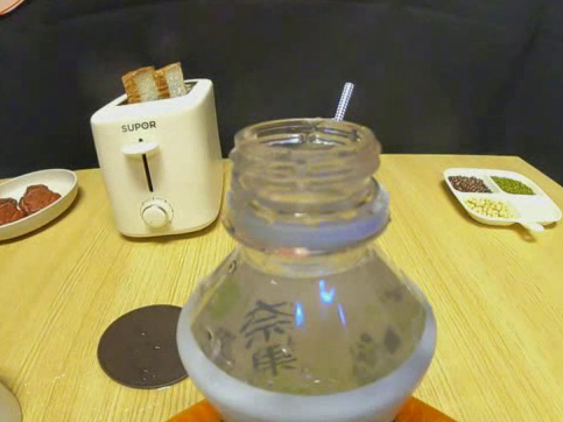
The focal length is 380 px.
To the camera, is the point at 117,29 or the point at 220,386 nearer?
the point at 220,386

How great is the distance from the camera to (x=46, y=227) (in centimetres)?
44.5

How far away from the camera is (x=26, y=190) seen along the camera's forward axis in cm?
51.7

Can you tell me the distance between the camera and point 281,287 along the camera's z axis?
76 mm

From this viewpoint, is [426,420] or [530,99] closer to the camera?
[426,420]

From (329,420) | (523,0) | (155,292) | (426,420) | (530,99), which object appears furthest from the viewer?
(530,99)

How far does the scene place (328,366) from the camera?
7.1 centimetres

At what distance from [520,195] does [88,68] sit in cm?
74.0

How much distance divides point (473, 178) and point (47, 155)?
0.78 meters

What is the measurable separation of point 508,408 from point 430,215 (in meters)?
0.31

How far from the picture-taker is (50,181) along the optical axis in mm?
557

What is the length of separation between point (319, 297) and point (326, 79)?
598 mm

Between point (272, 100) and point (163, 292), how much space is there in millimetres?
430

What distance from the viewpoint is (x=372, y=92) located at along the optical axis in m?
0.61

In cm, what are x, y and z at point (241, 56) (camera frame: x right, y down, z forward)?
(-6.9, -29.1, 58.0)

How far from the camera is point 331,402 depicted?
0.226ft

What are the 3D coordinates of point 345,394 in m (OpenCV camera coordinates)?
(0.013, 0.043, 0.069)

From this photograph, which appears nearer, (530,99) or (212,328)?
(212,328)

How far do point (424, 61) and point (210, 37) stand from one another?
362mm

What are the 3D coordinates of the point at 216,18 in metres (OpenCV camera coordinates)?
(-0.112, -0.360, 0.543)

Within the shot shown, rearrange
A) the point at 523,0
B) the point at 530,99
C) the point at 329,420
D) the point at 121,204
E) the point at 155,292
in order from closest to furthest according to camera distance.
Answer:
the point at 329,420
the point at 155,292
the point at 121,204
the point at 523,0
the point at 530,99

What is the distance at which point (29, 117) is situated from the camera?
62.2 cm

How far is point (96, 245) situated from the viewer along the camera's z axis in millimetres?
398
